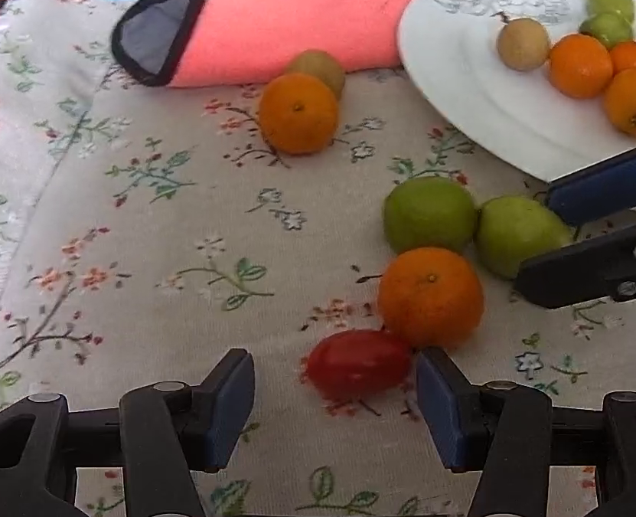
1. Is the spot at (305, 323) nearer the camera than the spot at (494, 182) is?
yes
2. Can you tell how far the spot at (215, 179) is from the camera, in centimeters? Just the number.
23.0
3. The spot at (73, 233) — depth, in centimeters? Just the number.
21.9
